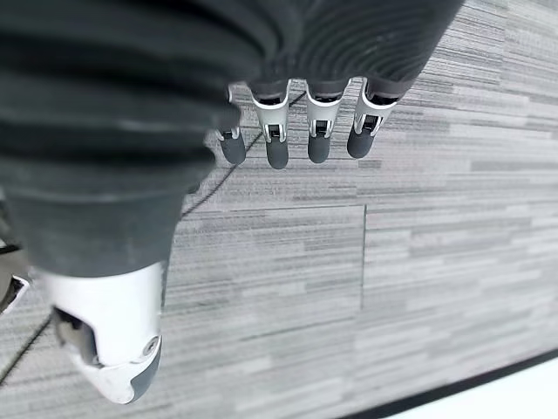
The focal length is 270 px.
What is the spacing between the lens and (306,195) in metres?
0.674

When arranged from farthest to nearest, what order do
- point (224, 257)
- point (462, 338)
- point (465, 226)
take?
point (462, 338)
point (465, 226)
point (224, 257)

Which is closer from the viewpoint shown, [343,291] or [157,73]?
[157,73]

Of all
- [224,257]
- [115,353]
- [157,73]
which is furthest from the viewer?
[224,257]

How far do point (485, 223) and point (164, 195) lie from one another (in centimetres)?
105.5

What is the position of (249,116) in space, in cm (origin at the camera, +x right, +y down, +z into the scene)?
(-3.2, -23.5, 60.6)

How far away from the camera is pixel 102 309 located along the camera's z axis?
89 millimetres

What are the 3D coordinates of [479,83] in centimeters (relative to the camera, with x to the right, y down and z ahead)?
(59.5, -38.8, 75.7)

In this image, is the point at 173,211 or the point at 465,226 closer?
the point at 173,211

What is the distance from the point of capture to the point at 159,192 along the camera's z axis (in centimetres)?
6.6

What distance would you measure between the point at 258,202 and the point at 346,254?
28.3 cm

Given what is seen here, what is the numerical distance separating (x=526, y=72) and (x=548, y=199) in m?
0.428

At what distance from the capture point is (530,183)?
2.876ft

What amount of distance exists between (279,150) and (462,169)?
2.755 feet

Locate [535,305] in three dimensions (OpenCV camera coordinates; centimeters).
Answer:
(100.3, 30.1, 100.3)

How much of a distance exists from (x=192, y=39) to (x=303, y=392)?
0.893m

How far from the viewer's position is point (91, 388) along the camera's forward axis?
2.007ft

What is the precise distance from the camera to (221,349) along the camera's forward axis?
684 mm

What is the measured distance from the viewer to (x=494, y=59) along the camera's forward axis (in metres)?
0.759

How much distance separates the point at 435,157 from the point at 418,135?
0.084 meters

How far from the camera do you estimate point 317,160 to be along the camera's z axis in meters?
0.202

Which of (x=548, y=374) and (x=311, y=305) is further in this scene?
(x=548, y=374)

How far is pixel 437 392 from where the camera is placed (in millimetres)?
922
